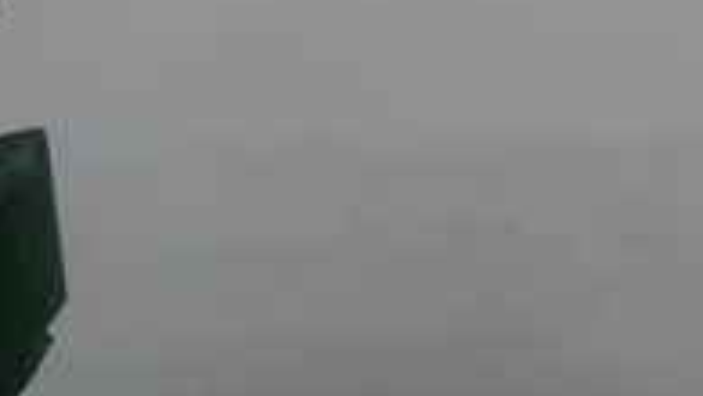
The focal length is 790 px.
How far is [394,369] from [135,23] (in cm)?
12.4

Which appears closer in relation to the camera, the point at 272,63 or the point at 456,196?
the point at 456,196

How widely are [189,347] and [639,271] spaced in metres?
0.09

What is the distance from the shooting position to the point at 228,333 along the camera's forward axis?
0.16 meters

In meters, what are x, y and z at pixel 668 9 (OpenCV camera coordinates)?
(0.084, -0.050, 0.203)

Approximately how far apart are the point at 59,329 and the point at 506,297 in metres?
0.09

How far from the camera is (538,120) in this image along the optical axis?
7.21 inches

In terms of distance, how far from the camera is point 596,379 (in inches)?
5.71

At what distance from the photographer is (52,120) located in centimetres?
19.4

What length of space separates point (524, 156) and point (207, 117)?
0.08 m

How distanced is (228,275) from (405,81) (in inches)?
2.62

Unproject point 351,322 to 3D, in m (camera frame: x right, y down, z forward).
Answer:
(0.000, 0.024, 0.155)

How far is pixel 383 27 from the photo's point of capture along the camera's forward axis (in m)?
0.21

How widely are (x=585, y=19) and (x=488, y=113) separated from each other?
0.140ft

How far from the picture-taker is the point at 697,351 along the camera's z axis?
147 millimetres

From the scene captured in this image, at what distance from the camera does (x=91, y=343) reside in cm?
15.7

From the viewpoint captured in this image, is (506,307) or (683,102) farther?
(683,102)

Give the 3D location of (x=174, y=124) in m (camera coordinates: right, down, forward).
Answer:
(-0.043, -0.018, 0.190)

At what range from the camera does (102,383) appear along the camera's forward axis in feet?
0.50

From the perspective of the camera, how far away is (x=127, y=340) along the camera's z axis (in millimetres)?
156

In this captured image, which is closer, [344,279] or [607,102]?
[344,279]
